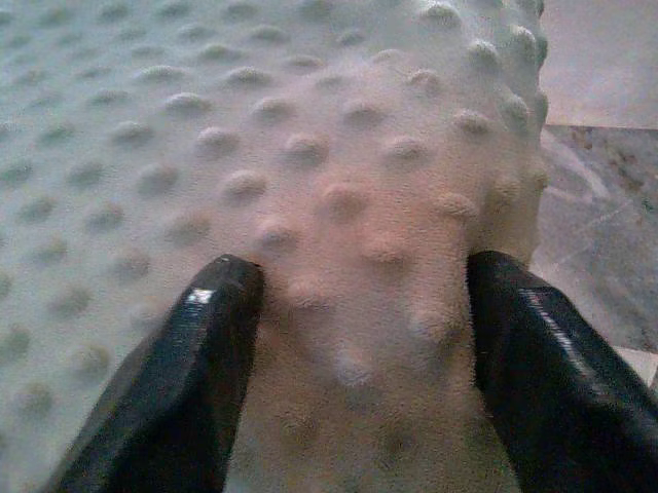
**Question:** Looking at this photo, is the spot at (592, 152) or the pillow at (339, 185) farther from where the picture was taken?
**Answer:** The farther one is the spot at (592, 152).

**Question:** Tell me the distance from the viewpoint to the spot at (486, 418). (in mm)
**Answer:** About 91 millimetres.

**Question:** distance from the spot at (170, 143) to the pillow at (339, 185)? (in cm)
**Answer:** Just about 5.2 centimetres.

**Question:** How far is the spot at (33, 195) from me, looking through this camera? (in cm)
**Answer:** Approximately 12.1 centimetres.

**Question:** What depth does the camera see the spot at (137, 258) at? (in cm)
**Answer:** Approximately 10.5 centimetres.

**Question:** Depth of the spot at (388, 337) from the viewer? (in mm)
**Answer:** 86 millimetres from the camera.

